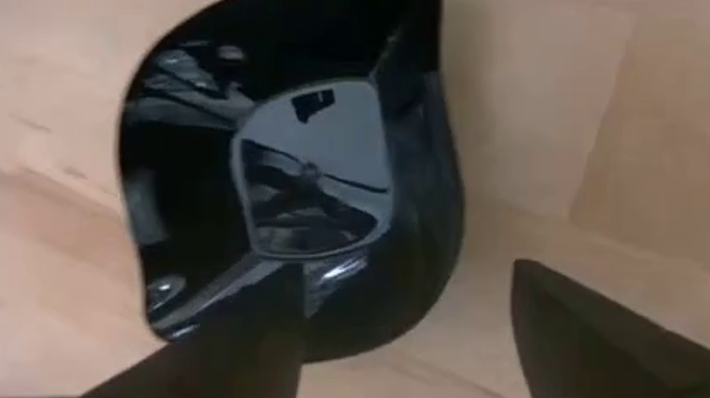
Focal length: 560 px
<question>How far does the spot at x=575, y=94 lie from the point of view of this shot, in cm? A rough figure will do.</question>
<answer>Approximately 12 centimetres.</answer>
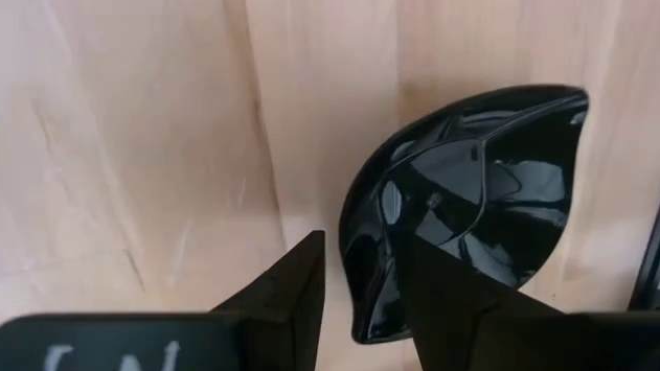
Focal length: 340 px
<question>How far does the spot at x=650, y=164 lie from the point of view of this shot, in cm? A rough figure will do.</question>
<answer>Approximately 16 centimetres.</answer>
